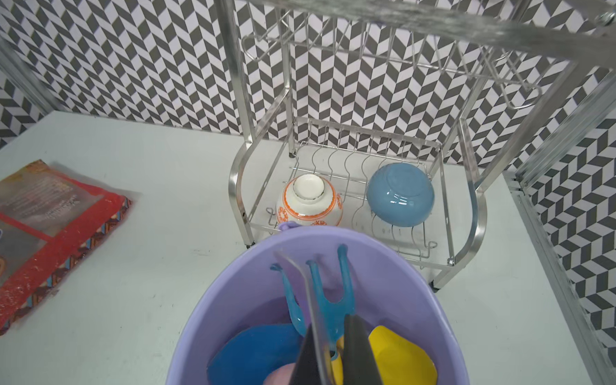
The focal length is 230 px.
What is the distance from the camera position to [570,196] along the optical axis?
44.1cm

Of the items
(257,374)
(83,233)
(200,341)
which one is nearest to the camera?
(200,341)

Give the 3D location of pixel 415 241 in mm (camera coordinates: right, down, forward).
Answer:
(199, 84, 419)

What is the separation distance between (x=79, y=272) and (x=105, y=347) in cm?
12.9

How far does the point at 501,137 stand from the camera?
493mm

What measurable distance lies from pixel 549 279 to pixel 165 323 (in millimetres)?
655

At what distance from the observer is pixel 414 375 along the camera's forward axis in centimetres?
20.2

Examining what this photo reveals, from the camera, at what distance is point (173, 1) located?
0.42m

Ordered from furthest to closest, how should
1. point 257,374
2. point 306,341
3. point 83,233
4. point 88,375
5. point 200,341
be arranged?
1. point 83,233
2. point 88,375
3. point 257,374
4. point 200,341
5. point 306,341

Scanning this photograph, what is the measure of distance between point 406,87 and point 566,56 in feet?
1.18

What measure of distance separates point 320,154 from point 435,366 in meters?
0.43

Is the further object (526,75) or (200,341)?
(526,75)

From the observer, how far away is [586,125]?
1.377ft

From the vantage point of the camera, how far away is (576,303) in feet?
1.26

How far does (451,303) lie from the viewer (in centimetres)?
36.2

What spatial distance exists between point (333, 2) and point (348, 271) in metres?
0.21

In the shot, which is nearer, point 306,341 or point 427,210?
point 306,341

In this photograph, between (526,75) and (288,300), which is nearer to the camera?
(288,300)

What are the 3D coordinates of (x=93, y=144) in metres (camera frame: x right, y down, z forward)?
(-0.491, -0.103, 0.552)

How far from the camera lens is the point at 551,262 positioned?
0.43 m

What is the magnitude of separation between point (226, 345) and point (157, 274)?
0.24 m

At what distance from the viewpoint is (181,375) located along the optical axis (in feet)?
0.52

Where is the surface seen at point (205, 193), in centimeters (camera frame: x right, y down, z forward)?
(-20.4, 0.3, 47.3)
